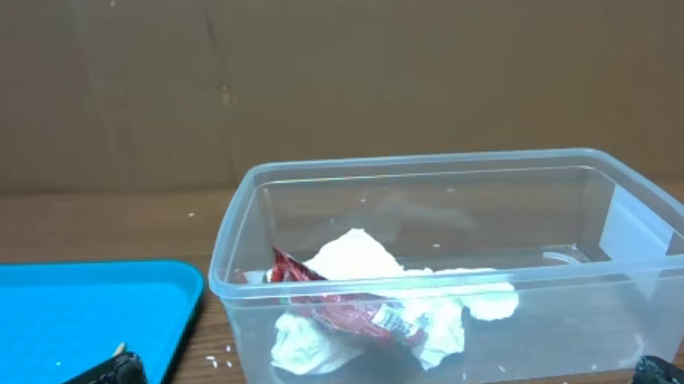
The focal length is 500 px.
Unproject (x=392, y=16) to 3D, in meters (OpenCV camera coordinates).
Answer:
(0.056, -0.194, 0.554)

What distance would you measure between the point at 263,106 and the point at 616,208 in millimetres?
398

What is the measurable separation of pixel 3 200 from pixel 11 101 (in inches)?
5.01

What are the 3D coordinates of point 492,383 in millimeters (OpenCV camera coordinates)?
(102, 129, 329)

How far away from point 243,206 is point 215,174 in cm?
28.2

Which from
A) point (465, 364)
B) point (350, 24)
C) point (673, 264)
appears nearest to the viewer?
point (673, 264)

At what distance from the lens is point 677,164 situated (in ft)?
2.021

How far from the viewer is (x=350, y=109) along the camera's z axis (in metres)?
0.604

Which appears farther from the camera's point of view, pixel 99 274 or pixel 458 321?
pixel 99 274

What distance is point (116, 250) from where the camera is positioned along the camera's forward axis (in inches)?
20.71

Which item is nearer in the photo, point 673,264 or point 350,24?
point 673,264

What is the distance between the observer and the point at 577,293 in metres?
0.291

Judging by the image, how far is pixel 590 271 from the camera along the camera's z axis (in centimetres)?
27.8

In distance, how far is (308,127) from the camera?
2.025 ft

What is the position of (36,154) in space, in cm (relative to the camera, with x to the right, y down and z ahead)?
(-37.4, -4.6, 64.9)

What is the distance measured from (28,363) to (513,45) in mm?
543

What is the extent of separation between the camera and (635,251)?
38.0 cm

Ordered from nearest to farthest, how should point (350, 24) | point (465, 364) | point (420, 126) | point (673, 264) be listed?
point (673, 264) < point (465, 364) < point (350, 24) < point (420, 126)

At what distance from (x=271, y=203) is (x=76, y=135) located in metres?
0.331

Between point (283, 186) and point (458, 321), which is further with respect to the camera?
point (283, 186)

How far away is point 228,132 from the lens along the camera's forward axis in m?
0.624

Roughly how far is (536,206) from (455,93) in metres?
0.193

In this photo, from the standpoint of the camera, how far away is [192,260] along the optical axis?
0.498m
